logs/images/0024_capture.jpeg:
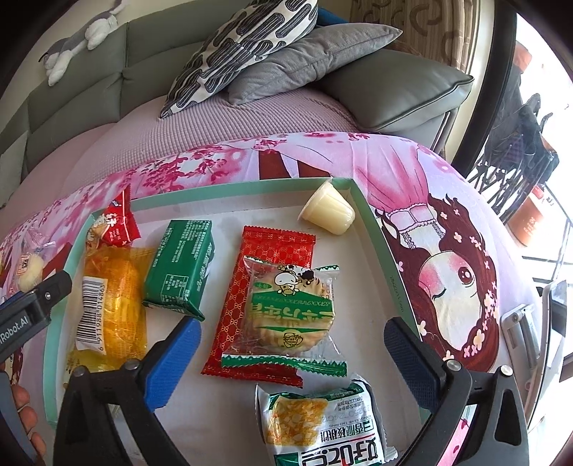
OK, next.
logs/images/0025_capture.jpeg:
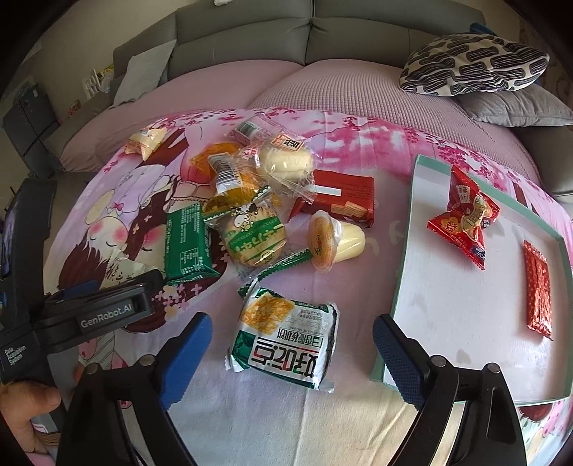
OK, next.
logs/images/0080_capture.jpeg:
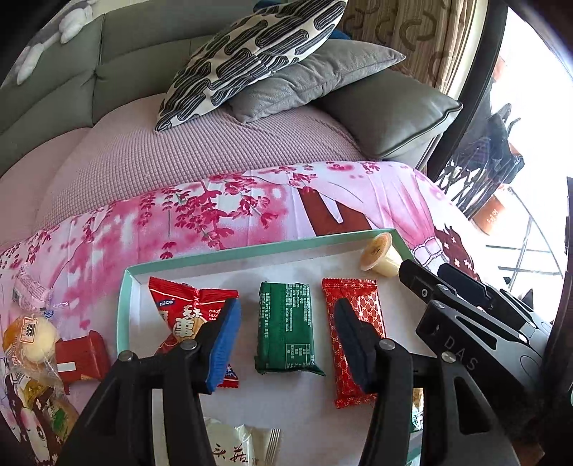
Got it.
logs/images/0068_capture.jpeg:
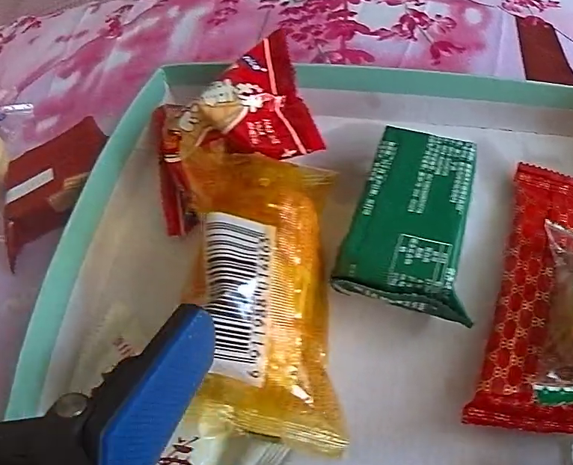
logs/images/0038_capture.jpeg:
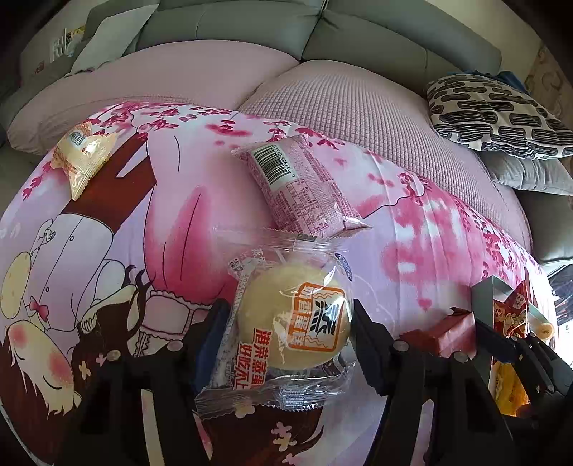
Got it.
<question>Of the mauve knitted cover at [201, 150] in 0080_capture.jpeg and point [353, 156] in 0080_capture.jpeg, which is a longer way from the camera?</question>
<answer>Point [353, 156] in 0080_capture.jpeg.</answer>
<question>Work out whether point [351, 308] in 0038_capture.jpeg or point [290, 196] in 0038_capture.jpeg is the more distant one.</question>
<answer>Point [290, 196] in 0038_capture.jpeg.</answer>
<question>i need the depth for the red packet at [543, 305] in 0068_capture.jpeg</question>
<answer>5.8 inches.</answer>
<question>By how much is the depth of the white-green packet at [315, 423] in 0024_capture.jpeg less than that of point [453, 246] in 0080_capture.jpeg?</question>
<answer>7.2 inches.</answer>
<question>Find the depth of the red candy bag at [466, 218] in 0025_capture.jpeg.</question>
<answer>5.7 inches.</answer>
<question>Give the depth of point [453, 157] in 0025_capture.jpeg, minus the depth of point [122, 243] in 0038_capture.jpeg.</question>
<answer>4.6 inches.</answer>
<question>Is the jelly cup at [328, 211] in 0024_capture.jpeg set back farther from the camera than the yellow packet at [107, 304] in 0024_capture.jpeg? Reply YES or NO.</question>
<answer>YES.</answer>
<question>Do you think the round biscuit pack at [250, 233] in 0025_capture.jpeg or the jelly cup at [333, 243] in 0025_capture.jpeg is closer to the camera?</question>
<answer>The jelly cup.</answer>
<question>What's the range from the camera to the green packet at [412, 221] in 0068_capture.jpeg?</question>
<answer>6.3 inches.</answer>
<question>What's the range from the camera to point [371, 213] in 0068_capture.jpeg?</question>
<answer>6.5 inches.</answer>
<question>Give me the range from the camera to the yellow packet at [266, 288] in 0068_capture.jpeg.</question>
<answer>5.4 inches.</answer>
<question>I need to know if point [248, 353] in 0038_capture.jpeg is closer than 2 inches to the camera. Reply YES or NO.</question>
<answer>NO.</answer>
